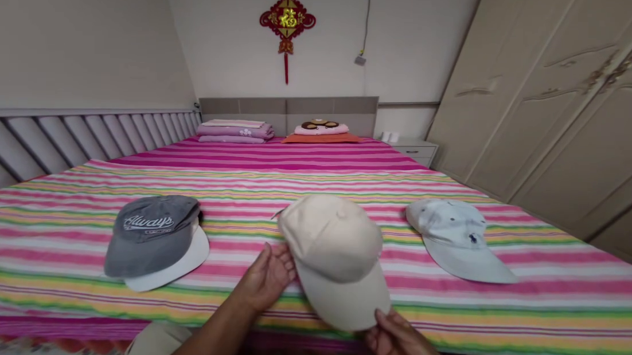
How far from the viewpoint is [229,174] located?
2.901 feet

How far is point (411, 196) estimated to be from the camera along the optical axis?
2.500 ft

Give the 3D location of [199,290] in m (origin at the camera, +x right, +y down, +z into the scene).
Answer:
(-0.239, 0.306, 0.358)

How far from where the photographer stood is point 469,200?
2.432 ft

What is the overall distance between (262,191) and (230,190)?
0.133 metres

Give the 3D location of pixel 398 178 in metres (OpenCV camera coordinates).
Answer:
(0.396, 0.005, 0.940)

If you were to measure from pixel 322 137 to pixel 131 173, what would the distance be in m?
1.430

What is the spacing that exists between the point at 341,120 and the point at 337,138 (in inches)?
20.43

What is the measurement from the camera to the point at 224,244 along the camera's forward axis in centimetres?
45.9

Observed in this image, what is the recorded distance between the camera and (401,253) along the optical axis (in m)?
0.487

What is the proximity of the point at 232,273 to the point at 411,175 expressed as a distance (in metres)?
0.950

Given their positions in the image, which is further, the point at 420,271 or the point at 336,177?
the point at 336,177

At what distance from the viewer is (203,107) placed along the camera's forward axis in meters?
1.971

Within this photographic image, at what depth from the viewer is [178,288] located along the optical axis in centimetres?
35.8

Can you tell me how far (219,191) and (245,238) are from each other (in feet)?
1.119

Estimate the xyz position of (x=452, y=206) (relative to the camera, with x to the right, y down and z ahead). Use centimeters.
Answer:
(35.1, 9.9, 52.2)

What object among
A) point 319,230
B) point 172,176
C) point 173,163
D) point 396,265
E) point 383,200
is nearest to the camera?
point 319,230

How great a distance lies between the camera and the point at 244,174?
88.7 centimetres

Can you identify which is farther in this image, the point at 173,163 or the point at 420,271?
the point at 173,163

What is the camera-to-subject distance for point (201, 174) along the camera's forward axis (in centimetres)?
85.9

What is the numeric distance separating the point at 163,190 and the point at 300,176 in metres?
0.615

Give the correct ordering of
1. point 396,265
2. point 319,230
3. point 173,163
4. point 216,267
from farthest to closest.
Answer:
1. point 173,163
2. point 396,265
3. point 216,267
4. point 319,230

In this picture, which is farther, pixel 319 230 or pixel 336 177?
pixel 336 177
